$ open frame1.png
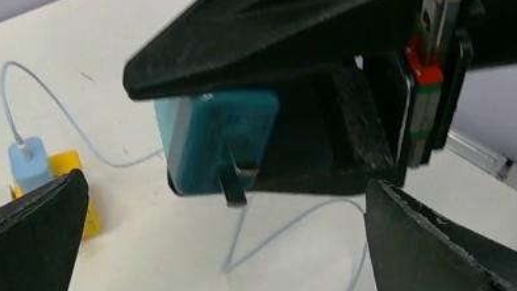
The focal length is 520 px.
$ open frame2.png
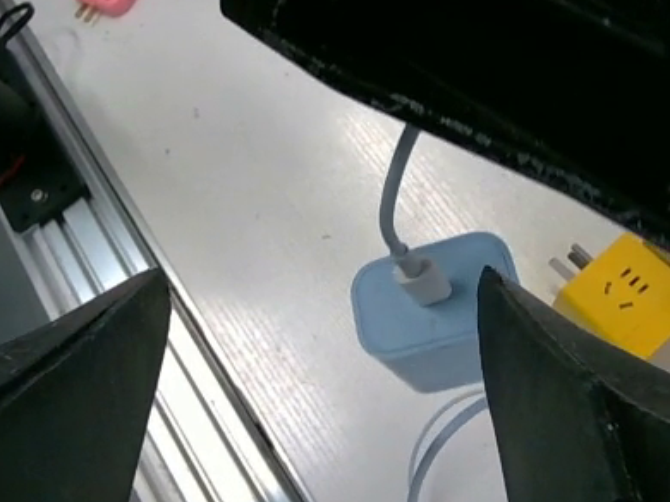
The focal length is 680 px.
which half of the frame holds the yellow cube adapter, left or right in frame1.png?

Left.

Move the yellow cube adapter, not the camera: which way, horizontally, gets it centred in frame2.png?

Left.

